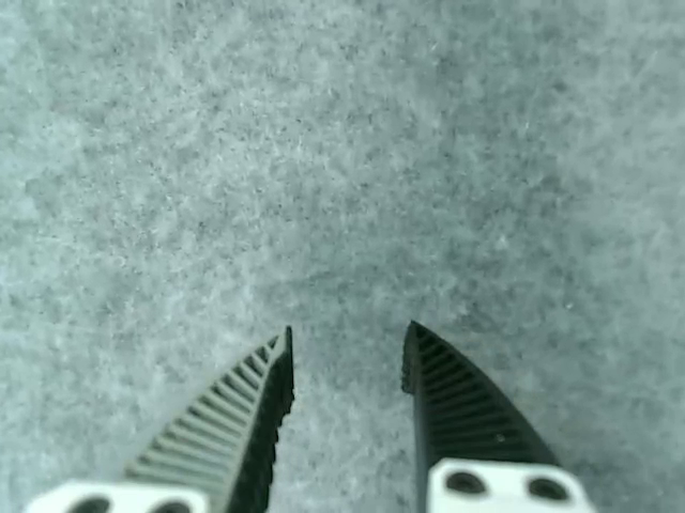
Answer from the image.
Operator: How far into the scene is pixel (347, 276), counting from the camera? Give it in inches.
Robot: Approx. 5.7in
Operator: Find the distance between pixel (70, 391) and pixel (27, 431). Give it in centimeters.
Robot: Approx. 1.8cm
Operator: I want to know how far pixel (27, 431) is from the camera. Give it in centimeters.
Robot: Approx. 14.4cm
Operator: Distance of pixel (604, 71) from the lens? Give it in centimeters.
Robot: Approx. 14.6cm
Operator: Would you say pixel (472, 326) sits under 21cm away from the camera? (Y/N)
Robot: Y
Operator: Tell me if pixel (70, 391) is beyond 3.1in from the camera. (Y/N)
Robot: Y
